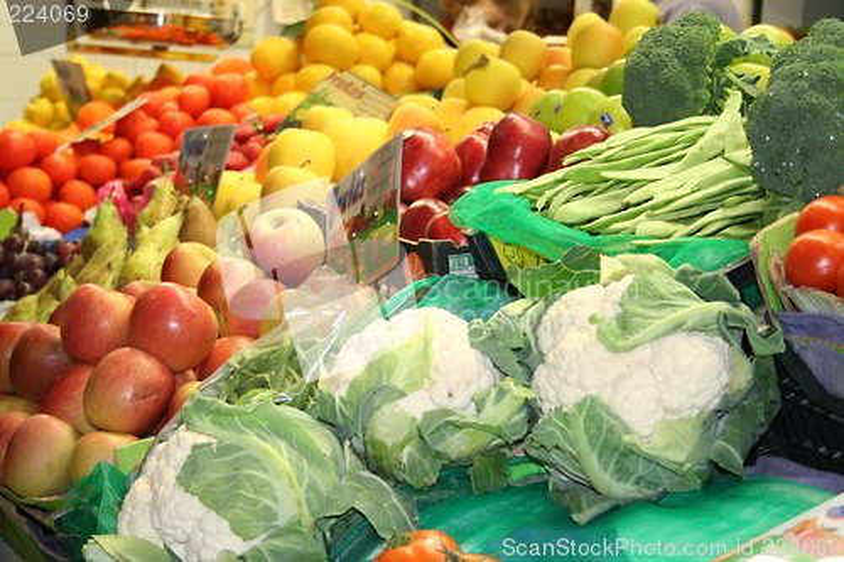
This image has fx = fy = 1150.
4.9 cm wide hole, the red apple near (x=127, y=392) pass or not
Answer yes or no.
No.
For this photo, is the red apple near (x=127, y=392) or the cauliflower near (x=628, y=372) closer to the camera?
The cauliflower is the nearer one.
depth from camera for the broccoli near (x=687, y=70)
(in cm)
It's about 124.1 cm away.
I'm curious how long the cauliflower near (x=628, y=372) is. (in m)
Estimated 0.151 m.
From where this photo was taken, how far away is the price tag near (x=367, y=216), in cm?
Depth: 108.8 cm.
